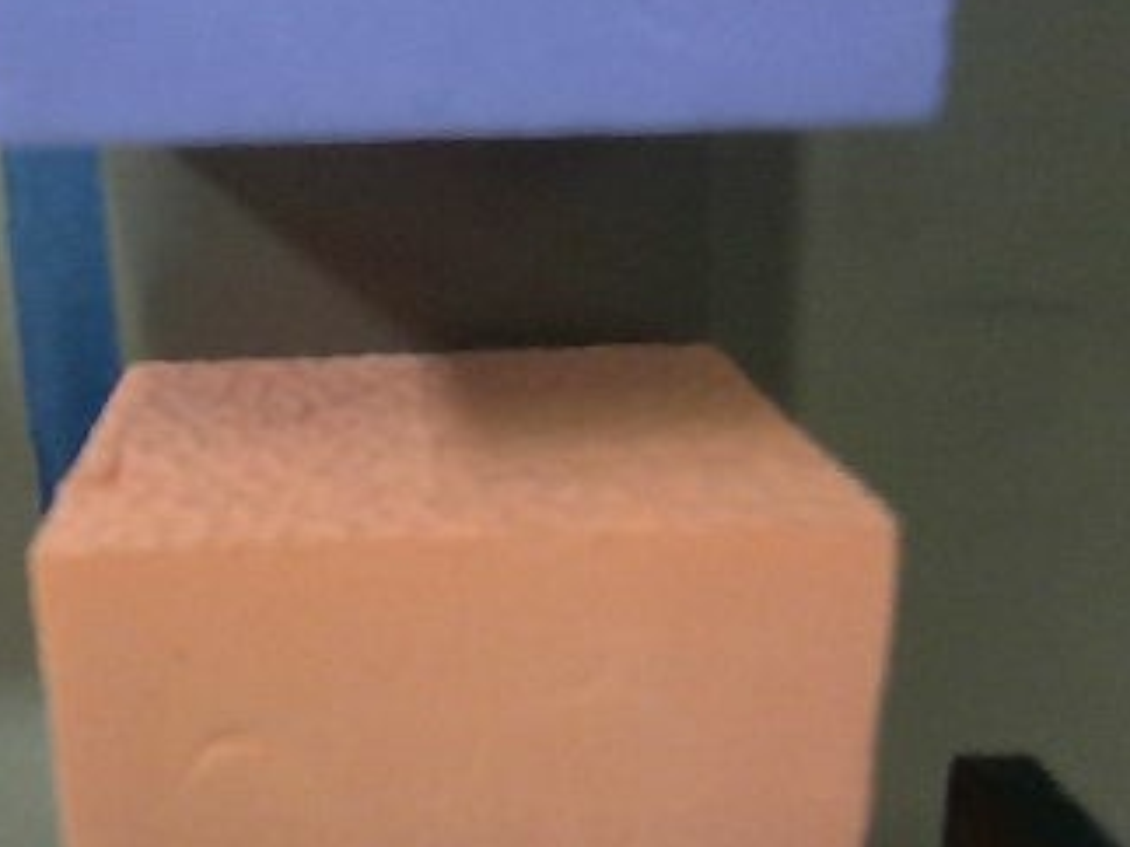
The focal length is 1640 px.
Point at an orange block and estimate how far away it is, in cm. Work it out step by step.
Location: (463, 666)
Edges: (61, 794), (865, 794)
Apparent size = 865 - 61 = 804 px
Real size: about 5.6 cm
Distance = focal length * real size / apparent size = 1640 * 5.6 / 804 = 11.4 cm
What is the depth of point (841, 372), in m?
0.166
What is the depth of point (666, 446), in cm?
12.9
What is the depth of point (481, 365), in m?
0.158
